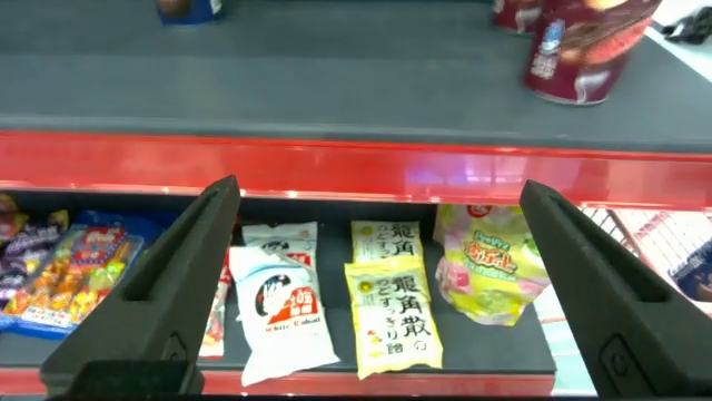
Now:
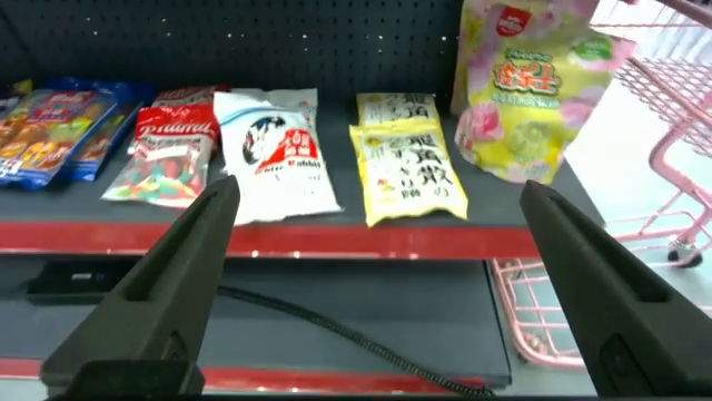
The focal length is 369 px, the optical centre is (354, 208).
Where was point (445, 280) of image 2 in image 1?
hidden
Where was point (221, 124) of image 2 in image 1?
[237, 281]
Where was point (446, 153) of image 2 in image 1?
[427, 294]
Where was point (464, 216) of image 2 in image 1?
[439, 366]
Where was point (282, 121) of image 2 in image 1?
[288, 280]
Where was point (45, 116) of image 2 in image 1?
[84, 260]
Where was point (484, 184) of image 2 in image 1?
[458, 326]
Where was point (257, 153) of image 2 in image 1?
[267, 307]
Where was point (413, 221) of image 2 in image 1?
[396, 373]
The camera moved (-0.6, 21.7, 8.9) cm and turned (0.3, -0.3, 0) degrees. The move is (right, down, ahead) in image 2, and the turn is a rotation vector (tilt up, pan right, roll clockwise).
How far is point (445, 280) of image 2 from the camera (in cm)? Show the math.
In image 1: hidden, so can't triangulate
Depth by eye ≈ 79.4 cm
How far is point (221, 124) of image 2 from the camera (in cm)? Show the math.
In image 1: (237, 281)
Lens distortion: small
Corrected for the turn = (237, 281) rotated by (-0.3, 0.3, 0) degrees = (239, 283)
Shift in y = 283 − 124 = 159 px
Pixels from centre = 283 − 208 = 75 px
Depth = (focal length × move down − pixels from centre × move ahead) ÷ shift = (369 × 21.7 − 75 × 8.9) ÷ 159 = (8007.3 − 667.5) ÷ 159 = 7339.8 ÷ 159 = 46.2 cm
